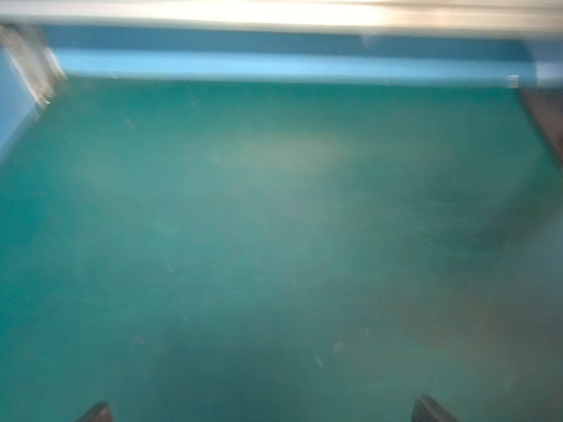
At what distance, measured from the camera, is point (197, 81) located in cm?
35.5

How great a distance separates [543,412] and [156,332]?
0.23 m

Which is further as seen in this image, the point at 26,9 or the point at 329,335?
the point at 26,9

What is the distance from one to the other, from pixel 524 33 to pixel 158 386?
0.45m

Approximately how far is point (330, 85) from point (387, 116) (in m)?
0.08

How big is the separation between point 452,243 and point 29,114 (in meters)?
0.42

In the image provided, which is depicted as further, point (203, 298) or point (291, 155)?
point (291, 155)

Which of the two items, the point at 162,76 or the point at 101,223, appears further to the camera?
the point at 162,76

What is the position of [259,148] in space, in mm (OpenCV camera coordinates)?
(-22, -54, 289)

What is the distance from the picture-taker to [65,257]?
0.20 meters

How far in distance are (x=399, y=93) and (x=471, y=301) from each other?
0.786ft

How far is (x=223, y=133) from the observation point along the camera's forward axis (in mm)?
298

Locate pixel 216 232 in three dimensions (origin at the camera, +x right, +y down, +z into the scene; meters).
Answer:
(-0.051, 0.017, 0.226)

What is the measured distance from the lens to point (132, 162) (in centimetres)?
26.6

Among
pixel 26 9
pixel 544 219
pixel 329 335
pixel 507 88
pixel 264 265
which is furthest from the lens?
pixel 507 88

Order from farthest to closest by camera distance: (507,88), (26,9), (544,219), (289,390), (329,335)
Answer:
(507,88)
(26,9)
(544,219)
(329,335)
(289,390)

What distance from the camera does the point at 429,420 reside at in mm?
81

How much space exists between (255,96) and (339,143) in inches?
4.36

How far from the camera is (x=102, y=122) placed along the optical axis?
0.980ft

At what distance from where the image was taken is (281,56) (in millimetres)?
365

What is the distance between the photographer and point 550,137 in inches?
12.79

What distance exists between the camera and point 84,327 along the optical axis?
0.576 ft

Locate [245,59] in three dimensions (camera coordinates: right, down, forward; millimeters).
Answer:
(-46, -167, 366)
